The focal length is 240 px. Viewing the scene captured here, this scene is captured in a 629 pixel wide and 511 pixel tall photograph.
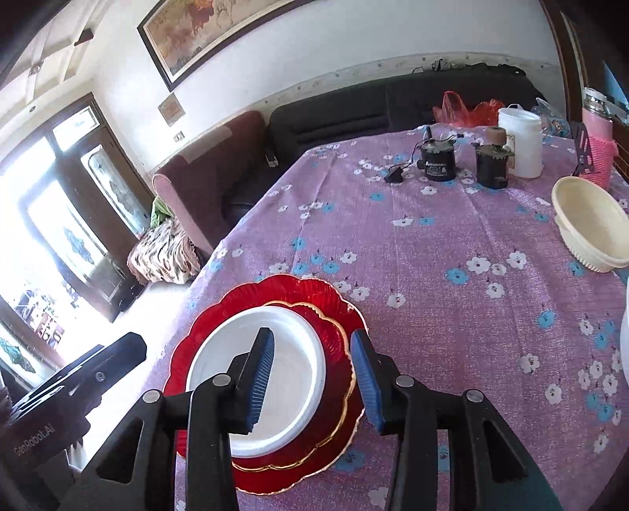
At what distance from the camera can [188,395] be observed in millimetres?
73

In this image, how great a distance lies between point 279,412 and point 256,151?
1717 millimetres

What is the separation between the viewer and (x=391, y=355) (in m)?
0.189

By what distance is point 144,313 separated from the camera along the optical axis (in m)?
1.945

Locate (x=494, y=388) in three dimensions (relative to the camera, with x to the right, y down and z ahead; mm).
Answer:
(143, 91, 130)

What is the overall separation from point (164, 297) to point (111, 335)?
1.017m

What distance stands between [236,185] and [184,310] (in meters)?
1.273

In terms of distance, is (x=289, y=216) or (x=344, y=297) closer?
(x=344, y=297)

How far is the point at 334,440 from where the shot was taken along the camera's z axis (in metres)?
0.130

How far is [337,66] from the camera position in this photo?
3.821ft

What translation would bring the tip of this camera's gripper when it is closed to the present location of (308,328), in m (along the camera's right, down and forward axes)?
(-0.003, 0.007, 0.051)

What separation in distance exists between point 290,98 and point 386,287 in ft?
5.815

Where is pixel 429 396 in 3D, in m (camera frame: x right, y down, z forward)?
(0.040, 0.042, 0.066)

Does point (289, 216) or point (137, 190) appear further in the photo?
point (137, 190)

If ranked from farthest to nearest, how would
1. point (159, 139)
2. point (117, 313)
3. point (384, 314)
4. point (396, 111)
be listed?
point (117, 313), point (159, 139), point (396, 111), point (384, 314)

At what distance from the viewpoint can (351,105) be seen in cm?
117.6

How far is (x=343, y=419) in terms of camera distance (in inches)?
5.59

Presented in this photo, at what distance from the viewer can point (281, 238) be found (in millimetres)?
370

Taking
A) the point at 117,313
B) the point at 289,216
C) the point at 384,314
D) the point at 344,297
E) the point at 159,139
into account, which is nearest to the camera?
the point at 384,314

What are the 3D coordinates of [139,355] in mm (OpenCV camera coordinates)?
(-95, 47, 104)

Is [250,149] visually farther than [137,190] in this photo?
No

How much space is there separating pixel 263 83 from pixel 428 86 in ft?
3.858

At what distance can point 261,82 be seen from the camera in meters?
1.388

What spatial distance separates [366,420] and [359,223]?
25.1cm

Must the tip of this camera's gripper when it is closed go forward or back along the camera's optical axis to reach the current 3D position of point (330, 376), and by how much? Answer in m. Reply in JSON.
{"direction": "forward", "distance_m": 0.043}

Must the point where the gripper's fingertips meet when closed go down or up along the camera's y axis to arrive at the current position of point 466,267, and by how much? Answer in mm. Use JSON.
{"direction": "up", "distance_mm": 41}

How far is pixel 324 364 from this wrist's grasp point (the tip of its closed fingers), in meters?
0.040
